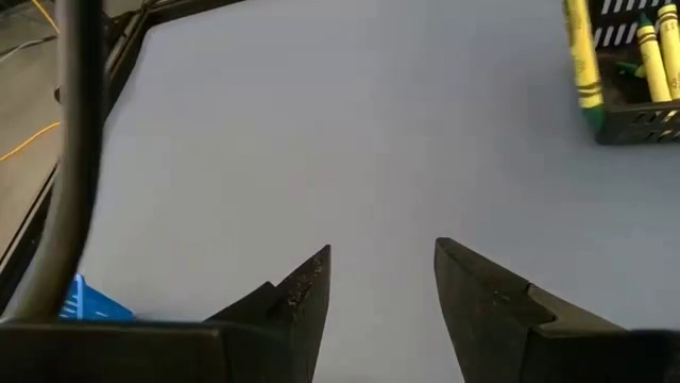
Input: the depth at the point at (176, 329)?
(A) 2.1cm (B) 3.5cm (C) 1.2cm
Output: (B) 3.5cm
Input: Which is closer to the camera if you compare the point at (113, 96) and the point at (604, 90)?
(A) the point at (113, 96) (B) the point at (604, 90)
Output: (B) the point at (604, 90)
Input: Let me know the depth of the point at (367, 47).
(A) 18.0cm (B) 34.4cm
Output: (B) 34.4cm
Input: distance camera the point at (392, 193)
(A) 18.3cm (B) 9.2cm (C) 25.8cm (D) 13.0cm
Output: (C) 25.8cm
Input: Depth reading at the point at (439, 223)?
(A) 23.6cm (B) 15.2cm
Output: (A) 23.6cm
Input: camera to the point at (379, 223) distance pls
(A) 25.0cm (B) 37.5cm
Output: (A) 25.0cm
